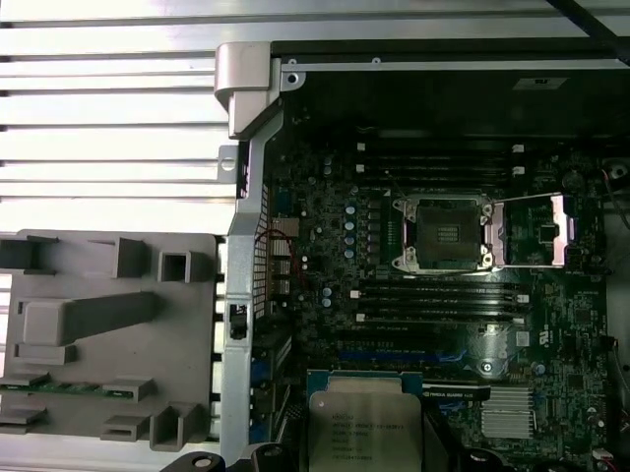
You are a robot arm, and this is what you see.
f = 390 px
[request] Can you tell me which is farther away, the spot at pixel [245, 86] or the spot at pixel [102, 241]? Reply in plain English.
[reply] Probably the spot at pixel [102, 241].
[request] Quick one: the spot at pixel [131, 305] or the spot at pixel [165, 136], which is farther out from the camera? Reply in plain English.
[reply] The farther one is the spot at pixel [165, 136].
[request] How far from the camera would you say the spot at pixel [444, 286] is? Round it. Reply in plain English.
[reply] 36 cm or so.
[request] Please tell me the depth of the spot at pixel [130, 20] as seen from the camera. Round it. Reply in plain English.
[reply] About 42 cm.
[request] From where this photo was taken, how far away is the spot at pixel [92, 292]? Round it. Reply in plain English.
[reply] 39 cm from the camera.
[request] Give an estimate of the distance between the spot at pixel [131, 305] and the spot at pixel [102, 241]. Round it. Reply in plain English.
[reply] About 7 cm.
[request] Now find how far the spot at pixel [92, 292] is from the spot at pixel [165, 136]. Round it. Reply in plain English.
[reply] Estimated: 18 cm.
